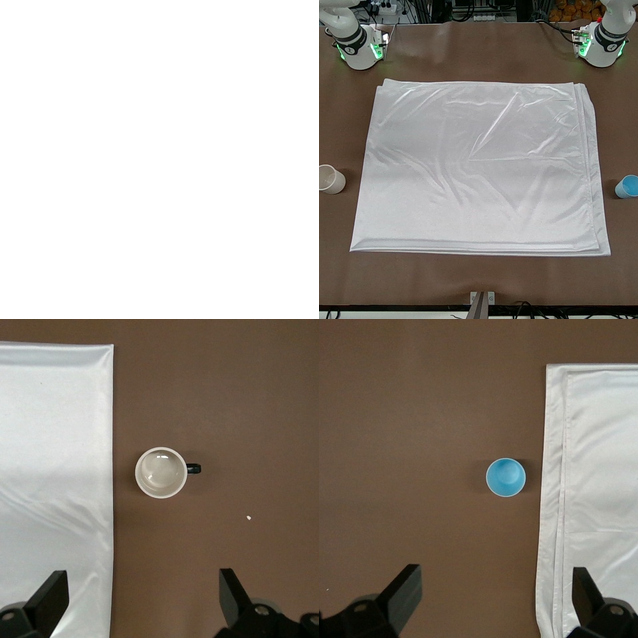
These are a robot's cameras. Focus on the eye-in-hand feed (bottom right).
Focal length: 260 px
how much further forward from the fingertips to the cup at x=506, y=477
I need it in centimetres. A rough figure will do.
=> About 42cm.
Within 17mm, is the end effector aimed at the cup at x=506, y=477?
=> No
